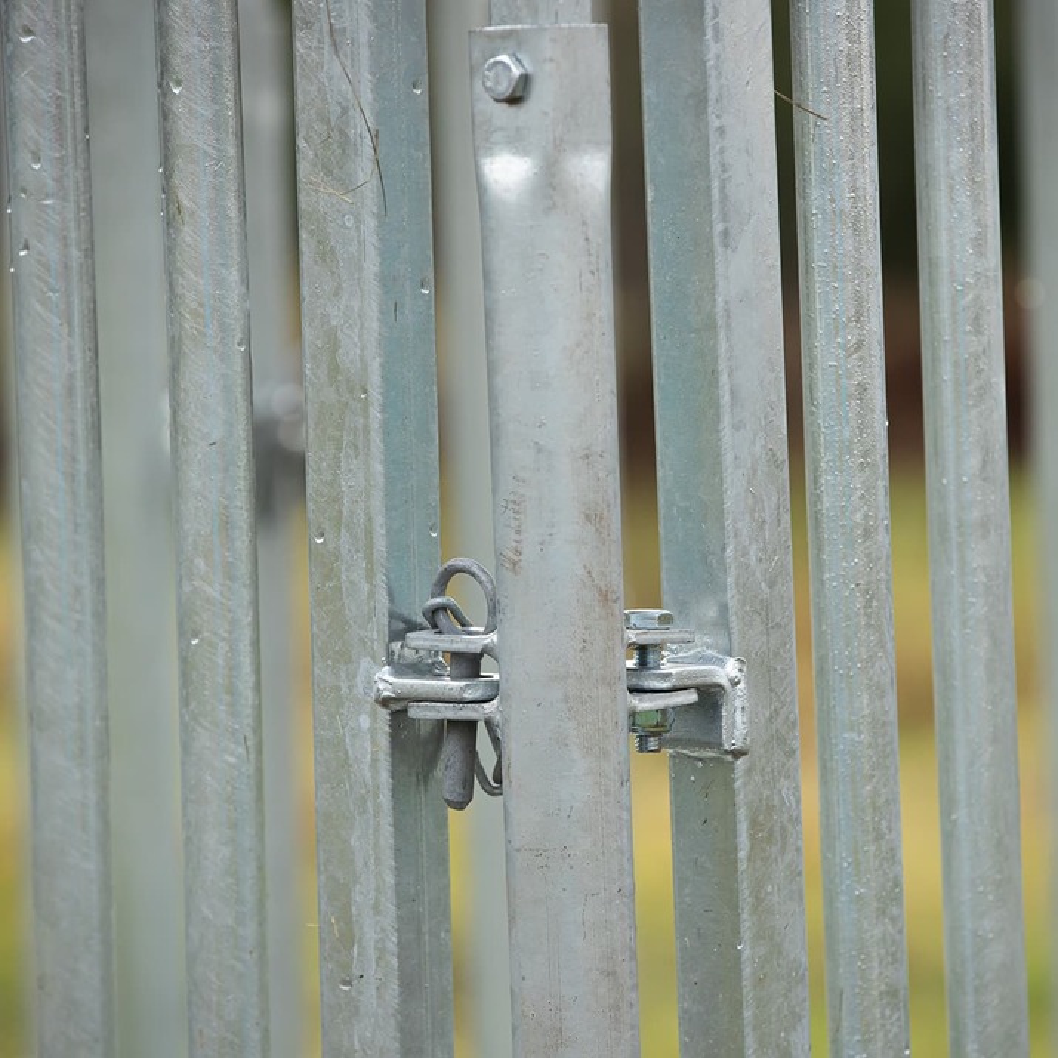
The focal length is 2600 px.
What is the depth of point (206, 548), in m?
1.070
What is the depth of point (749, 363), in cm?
104.9
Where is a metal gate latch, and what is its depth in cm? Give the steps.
Position in the image: (481, 691)
Edge pixels: (378, 676), (745, 697)
Span in the image = √((745 − 378)² + (697 − 676)²) = 368 px
True span ≈ 14.7 cm
Distance = focal length × true span ÷ span in the image = 2600 × 14.7 ÷ 368 = 103.9 cm
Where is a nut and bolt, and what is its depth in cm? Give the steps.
Position in the image: (648, 660)
Edge pixels: (647, 610), (651, 752)
Span in the image = √((651 − 647)² + (752 − 610)²) = 142 px
True span ≈ 5.7 cm
Distance = focal length × true span ÷ span in the image = 2600 × 5.7 ÷ 142 = 104.4 cm
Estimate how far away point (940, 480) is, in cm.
113.1
